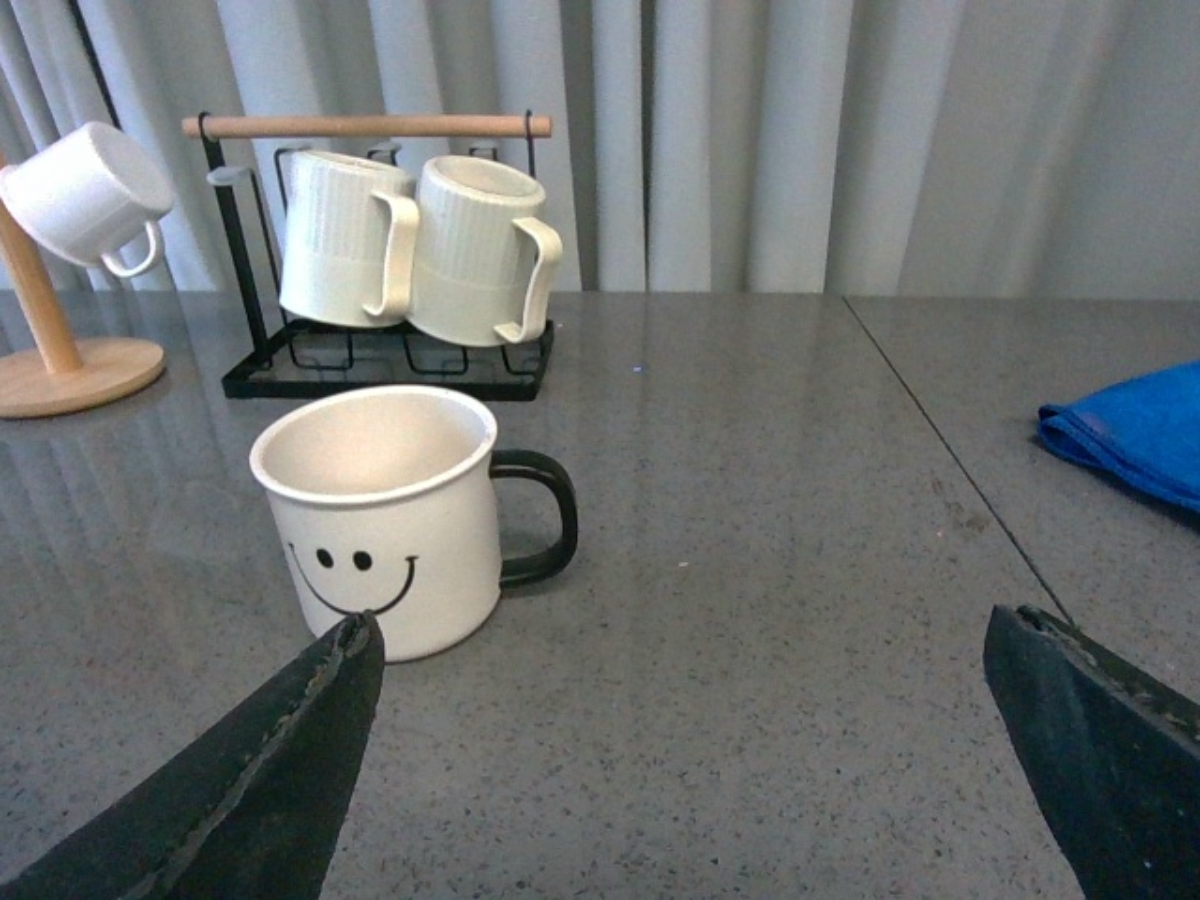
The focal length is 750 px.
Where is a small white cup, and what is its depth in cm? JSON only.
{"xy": [351, 214], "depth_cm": 45.4}
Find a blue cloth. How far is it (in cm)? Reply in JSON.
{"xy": [1135, 430], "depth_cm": 43.0}
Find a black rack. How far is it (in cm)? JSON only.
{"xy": [310, 360], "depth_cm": 58.6}
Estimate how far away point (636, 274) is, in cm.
75.3
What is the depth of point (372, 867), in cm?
23.3
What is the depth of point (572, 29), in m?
0.643
